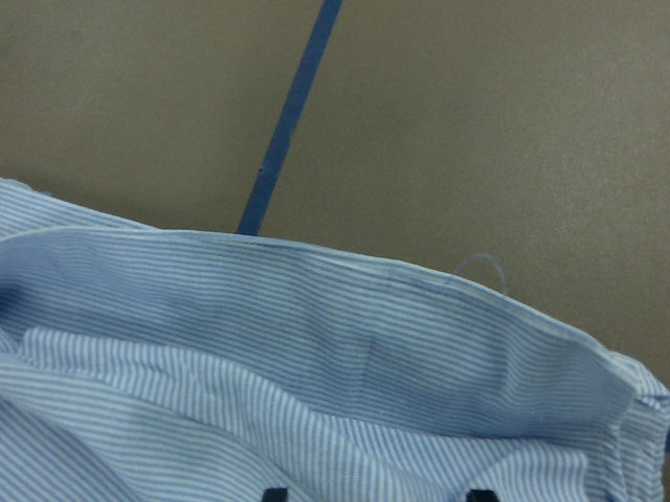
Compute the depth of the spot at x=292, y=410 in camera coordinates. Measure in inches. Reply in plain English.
The z-distance from the camera to the spot at x=292, y=410 is 6.8 inches.
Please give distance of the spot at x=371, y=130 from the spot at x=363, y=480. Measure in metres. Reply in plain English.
Taking depth into account, the spot at x=371, y=130 and the spot at x=363, y=480 are 0.150 metres apart.
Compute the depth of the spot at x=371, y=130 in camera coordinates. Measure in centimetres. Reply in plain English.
The distance between the lens and the spot at x=371, y=130 is 22.9 centimetres.
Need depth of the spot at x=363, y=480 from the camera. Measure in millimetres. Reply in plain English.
From where the picture was taken, the spot at x=363, y=480 is about 160 millimetres away.
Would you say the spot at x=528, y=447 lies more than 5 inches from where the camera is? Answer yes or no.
yes
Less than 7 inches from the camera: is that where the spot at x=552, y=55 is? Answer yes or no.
no
